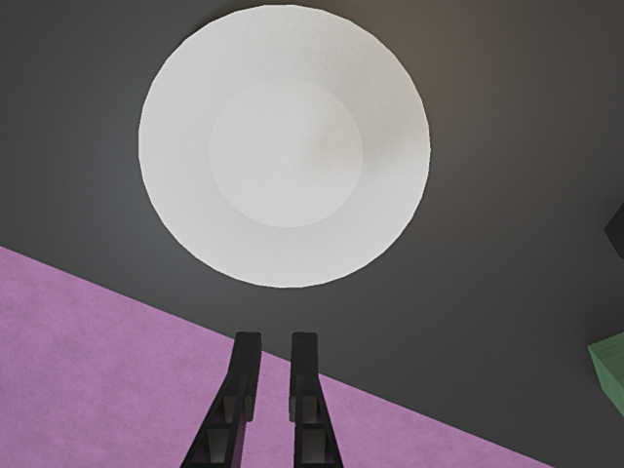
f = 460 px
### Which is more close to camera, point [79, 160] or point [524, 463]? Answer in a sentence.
Point [79, 160] sits closer.

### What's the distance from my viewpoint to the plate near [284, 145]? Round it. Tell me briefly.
Depth: 23 cm.

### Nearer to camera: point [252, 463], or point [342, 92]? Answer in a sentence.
The nearer one is point [342, 92].

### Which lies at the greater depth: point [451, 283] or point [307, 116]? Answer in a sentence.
I'd go with point [451, 283].

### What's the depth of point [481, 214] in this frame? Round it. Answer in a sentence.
Point [481, 214] sits about 26 cm away.

